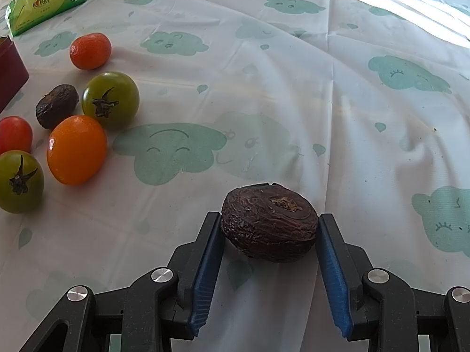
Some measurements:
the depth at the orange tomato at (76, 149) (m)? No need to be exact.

~0.12 m.

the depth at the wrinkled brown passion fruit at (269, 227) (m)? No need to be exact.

~0.10 m.

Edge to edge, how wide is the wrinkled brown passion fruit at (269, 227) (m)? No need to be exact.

~0.04 m.

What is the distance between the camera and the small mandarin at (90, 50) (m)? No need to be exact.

~0.19 m.

